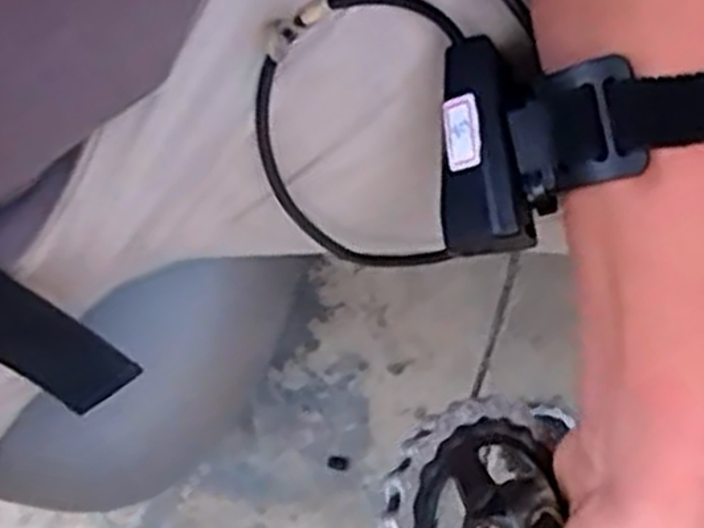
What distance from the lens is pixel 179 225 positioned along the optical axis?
1.479ft

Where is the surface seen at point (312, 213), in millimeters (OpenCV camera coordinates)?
(-14, -20, 425)

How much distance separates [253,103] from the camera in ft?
1.351

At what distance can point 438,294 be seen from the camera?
33.75 inches

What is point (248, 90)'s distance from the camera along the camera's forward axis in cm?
40.9

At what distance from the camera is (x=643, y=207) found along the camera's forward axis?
29.0 centimetres

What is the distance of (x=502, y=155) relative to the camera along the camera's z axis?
13.33 inches

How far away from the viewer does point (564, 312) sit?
2.743 ft

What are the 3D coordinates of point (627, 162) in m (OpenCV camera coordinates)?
(0.083, -0.030, 0.295)

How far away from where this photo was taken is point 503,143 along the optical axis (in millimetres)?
338

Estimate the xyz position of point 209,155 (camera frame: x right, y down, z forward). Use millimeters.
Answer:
(-55, -43, 428)

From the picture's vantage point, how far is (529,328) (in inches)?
33.16
